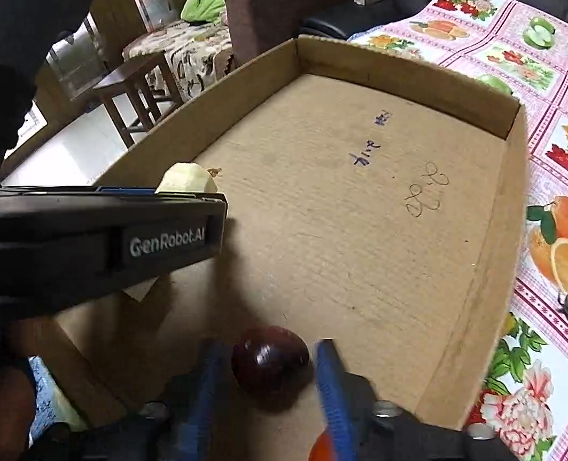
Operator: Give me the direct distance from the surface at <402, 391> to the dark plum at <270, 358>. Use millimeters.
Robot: 57 mm.
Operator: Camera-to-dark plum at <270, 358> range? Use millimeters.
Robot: 113 mm.
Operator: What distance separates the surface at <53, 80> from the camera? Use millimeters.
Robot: 2061 mm.
